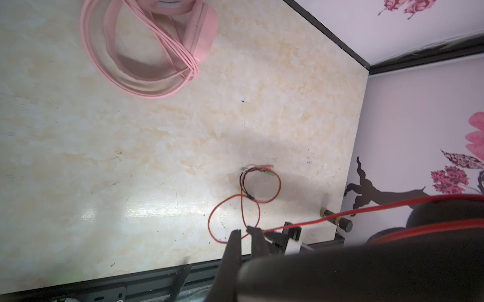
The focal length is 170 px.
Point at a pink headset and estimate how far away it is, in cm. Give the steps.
Pixel: (190, 48)
Endpoints: (85, 49), (210, 49)
Size in the image = 210 - 85 = 125 px
Actual size ≈ 21.4 cm
Depth = focal length × actual size / size in the image = 170 × 21.4 / 125 = 29.1 cm
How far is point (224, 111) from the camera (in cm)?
43.0
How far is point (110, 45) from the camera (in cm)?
28.1
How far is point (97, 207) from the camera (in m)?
0.326
